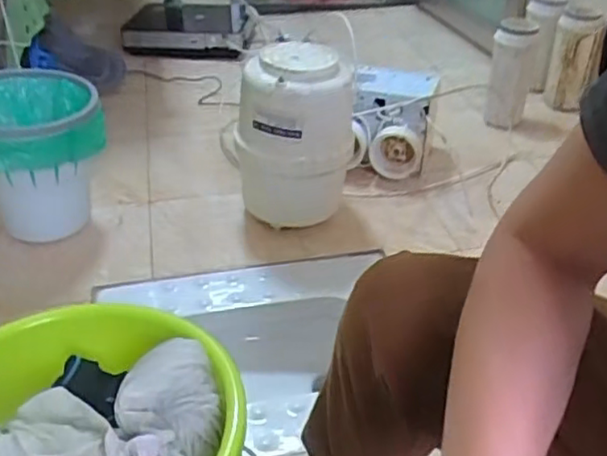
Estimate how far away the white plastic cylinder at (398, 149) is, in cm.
149.8
